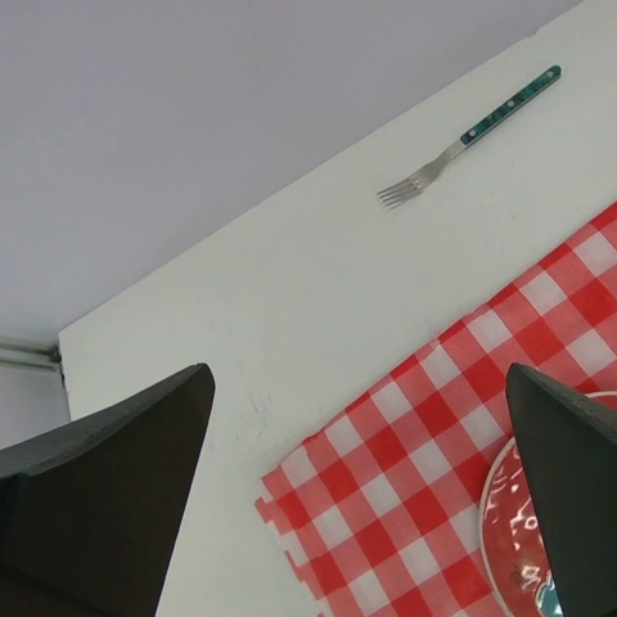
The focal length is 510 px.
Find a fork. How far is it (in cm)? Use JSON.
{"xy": [399, 193], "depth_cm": 53.2}
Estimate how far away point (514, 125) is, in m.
0.502
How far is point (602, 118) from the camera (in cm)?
47.1
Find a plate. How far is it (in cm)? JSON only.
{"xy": [516, 559], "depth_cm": 39.9}
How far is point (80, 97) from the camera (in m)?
0.401
